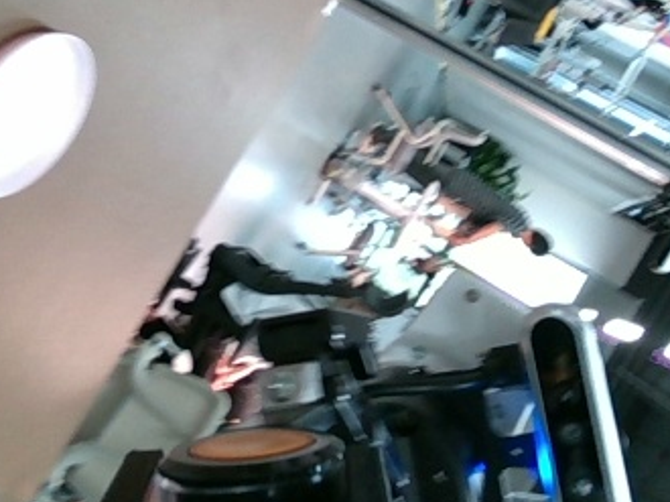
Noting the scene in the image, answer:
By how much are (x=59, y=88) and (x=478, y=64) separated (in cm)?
73.0

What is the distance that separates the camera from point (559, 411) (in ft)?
0.993

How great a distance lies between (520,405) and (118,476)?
0.193 metres

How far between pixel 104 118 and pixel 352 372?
69.7cm

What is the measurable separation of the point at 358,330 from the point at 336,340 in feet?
0.057

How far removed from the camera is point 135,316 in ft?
4.614

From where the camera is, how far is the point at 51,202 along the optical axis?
918 mm

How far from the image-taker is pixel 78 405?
4.589ft

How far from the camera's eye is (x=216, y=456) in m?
0.148

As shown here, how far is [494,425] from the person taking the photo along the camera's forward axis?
306 mm

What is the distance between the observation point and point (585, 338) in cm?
30.5

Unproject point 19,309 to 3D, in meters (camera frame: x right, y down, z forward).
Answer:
(-0.404, 0.075, 0.995)

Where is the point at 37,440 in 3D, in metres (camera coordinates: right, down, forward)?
(-0.491, 0.310, 1.298)

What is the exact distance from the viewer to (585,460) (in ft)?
0.973

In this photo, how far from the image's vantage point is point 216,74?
1.150m

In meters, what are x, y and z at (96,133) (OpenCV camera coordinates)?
(-0.286, -0.141, 0.924)

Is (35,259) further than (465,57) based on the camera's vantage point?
No

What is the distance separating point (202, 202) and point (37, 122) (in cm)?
62.0

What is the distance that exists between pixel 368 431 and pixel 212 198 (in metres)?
1.178
